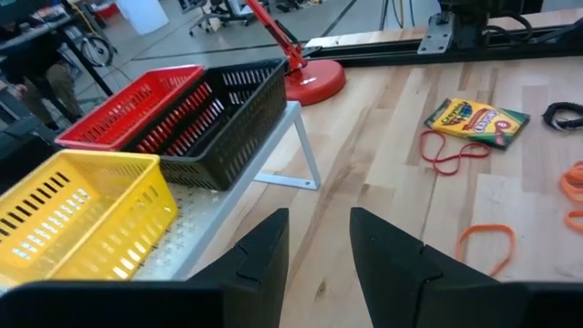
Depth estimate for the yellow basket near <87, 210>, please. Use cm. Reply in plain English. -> The camera is separated from the yellow basket near <87, 210> by 30 centimetres.
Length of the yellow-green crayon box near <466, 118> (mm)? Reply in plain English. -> The longest visible dimension of the yellow-green crayon box near <466, 118> is 112 millimetres.
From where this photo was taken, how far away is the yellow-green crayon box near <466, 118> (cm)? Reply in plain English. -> Seen from the camera, the yellow-green crayon box near <466, 118> lies at a depth of 42 centimetres.
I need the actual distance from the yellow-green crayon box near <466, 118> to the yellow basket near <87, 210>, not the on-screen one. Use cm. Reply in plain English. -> Between the yellow-green crayon box near <466, 118> and the yellow basket near <87, 210>, the distance is 49 centimetres.
